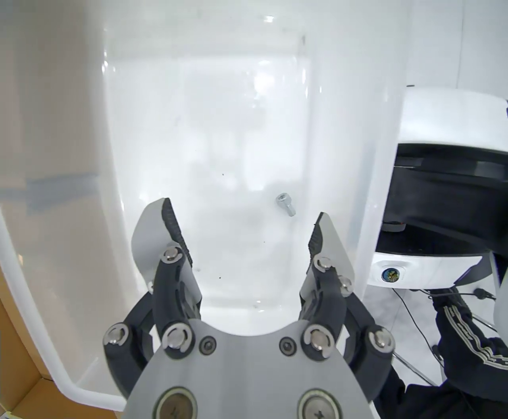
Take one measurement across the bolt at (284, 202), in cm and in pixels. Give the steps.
Real span ≈ 2.4 cm
Edges: (280, 194), (291, 216)
Span in the image = √((291 − 280)² + (216 − 194)²) = 25 px
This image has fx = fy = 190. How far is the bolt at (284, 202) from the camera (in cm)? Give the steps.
Depth = focal length × real span ÷ span in the image = 190 × 2.4 ÷ 25 = 18.2 cm
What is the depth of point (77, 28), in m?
0.127
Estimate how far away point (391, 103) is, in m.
0.149
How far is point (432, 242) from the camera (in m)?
0.524
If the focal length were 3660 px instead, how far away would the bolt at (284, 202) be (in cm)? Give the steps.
Depth = focal length × real span ÷ span in the image = 3660 × 2.4 ÷ 25 = 351.4 cm
